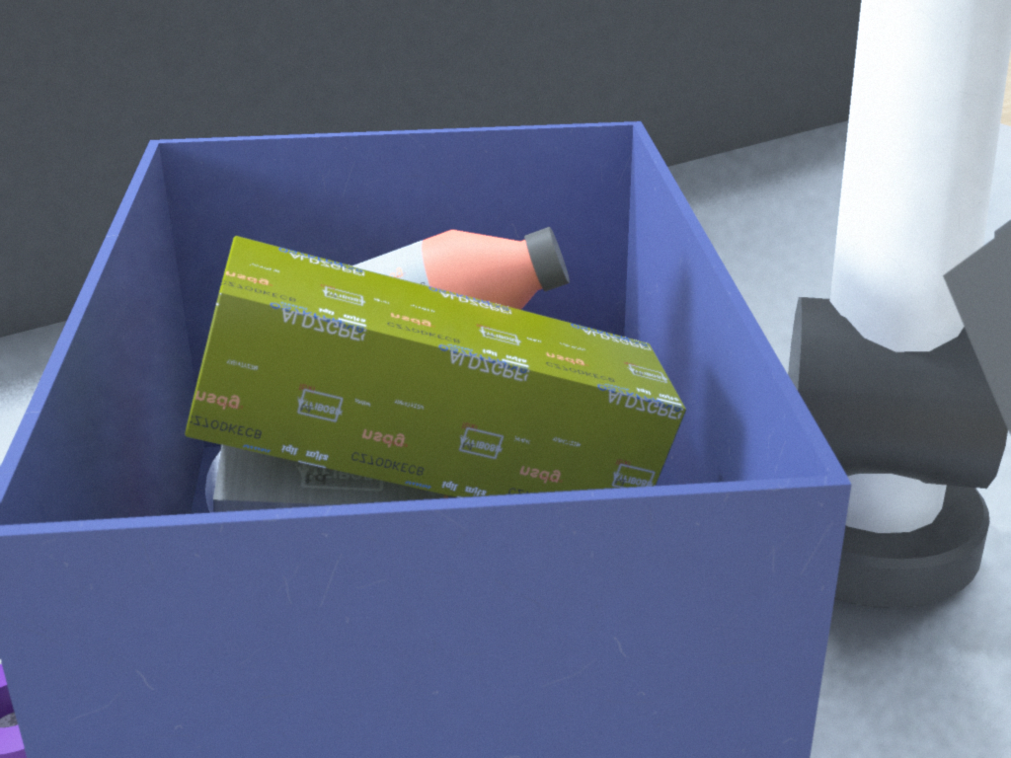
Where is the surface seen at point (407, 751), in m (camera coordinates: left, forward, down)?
(0.038, 0.486, 0.143)

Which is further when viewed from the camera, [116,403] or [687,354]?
[687,354]

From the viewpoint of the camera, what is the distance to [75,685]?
1.492 feet

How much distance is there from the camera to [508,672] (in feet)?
1.544

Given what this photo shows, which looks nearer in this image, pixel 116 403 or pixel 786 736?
pixel 786 736

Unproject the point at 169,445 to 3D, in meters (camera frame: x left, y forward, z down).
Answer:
(0.197, 0.744, 0.039)

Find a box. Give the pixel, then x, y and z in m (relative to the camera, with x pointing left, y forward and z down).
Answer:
(424, 384), at (0.034, 0.527, 0.002)

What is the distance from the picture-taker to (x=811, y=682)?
48.7 centimetres

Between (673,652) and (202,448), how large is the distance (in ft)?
1.560

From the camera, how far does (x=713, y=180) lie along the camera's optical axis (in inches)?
51.59

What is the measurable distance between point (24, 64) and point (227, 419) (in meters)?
0.546

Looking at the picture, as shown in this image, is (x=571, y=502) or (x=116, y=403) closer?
(x=571, y=502)

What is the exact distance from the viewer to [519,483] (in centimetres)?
55.1

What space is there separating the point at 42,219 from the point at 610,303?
467 millimetres

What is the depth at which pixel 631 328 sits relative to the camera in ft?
2.713

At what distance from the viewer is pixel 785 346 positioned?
99.3 cm

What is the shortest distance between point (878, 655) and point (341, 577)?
365 mm

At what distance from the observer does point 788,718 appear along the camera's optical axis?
19.50 inches
